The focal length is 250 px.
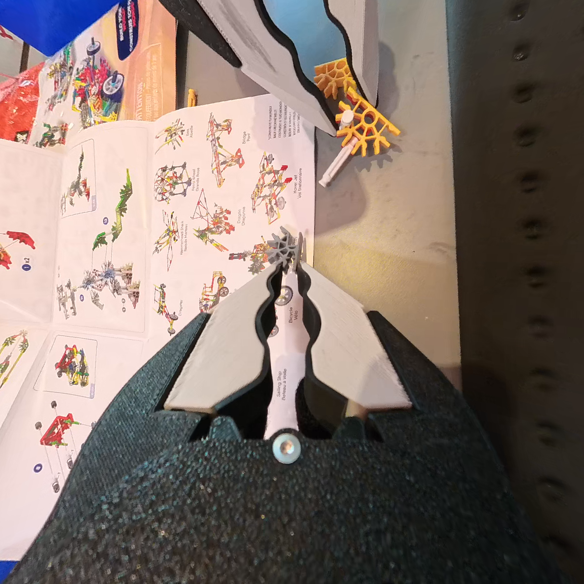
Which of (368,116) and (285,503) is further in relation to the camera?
(368,116)

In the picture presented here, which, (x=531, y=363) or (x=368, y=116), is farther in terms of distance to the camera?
(x=368, y=116)

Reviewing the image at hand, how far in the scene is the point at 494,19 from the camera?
0.12 metres

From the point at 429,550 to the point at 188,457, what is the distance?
0.147 ft

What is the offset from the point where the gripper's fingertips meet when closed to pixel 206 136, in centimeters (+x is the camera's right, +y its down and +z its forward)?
(-6.8, -10.8, 4.3)

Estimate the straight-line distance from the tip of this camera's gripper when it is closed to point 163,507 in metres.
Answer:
0.12

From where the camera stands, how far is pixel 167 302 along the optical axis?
0.651 feet

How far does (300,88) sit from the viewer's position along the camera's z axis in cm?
13.2

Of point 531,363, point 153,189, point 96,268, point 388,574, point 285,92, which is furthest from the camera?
point 96,268

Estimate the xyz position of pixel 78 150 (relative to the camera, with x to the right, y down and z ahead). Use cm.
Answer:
(-20.2, -13.4, 23.3)

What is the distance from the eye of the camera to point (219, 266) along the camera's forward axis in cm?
18.6

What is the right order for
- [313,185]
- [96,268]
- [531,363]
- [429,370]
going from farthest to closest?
[96,268], [313,185], [531,363], [429,370]

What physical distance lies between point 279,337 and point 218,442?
0.376ft

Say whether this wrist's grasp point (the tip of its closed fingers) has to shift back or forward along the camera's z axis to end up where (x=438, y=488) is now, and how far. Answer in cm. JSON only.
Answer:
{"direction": "back", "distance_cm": 10.6}

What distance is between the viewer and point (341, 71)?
0.16m

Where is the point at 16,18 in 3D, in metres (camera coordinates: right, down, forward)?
(-0.302, -0.299, 0.268)

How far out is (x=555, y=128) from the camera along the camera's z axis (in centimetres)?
10.9

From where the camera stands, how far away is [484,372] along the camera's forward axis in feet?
0.38

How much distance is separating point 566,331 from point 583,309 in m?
0.01

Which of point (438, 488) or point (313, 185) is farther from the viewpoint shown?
point (313, 185)

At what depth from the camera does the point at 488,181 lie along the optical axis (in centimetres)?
12.1

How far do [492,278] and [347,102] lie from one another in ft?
0.47

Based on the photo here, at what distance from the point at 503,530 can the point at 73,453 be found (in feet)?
1.04

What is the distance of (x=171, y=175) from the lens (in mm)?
203

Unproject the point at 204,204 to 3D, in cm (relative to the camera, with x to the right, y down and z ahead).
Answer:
(-6.9, -6.9, 19.3)

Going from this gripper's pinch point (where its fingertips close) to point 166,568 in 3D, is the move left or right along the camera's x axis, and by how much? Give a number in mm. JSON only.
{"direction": "left", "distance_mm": 19}

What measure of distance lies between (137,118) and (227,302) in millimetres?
230
